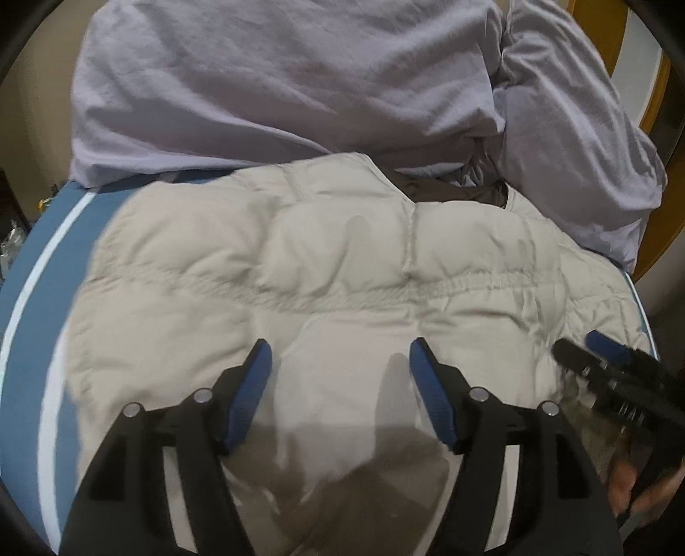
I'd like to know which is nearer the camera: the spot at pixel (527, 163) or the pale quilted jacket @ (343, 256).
pale quilted jacket @ (343, 256)
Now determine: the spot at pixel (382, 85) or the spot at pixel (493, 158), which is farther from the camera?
spot at pixel (493, 158)
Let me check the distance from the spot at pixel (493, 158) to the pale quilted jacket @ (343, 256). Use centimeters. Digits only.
28.9
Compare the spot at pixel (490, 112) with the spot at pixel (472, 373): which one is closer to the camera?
spot at pixel (472, 373)
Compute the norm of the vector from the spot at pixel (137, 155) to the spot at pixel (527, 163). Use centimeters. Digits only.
49.2
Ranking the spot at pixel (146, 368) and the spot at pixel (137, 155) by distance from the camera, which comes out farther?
spot at pixel (137, 155)
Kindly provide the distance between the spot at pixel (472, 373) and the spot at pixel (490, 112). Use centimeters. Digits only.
29.4
